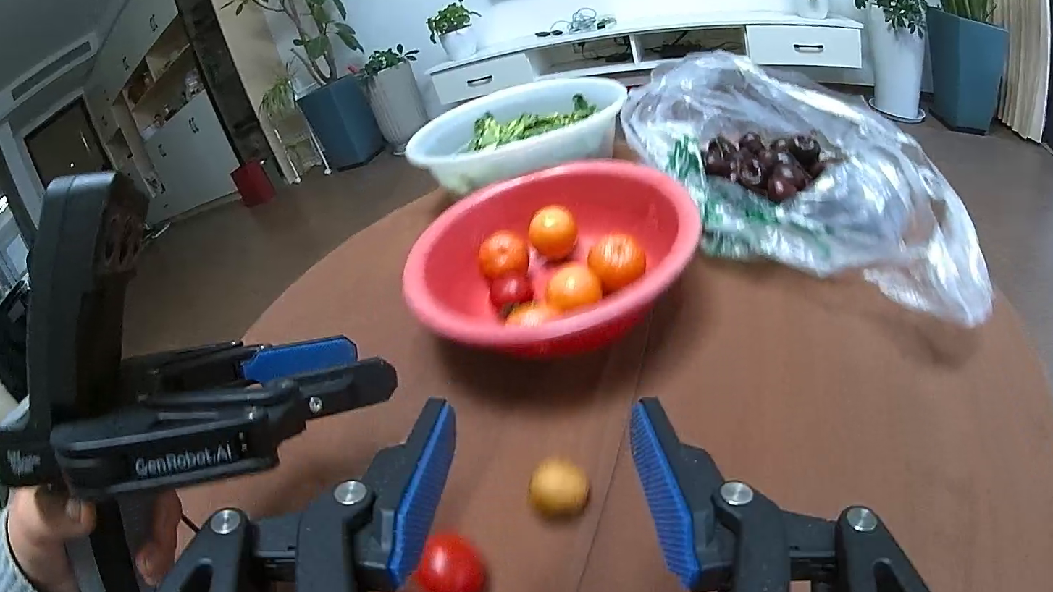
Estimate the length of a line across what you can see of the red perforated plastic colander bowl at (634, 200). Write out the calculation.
Physical size ≈ 18.0 cm
Edge pixels: (407, 303), (700, 223)
Size in the image = sqrt((700 - 407)^2 + (303 - 223)^2) = 304 px
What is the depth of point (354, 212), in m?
1.895
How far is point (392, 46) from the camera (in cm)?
210.0
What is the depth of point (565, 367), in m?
0.267
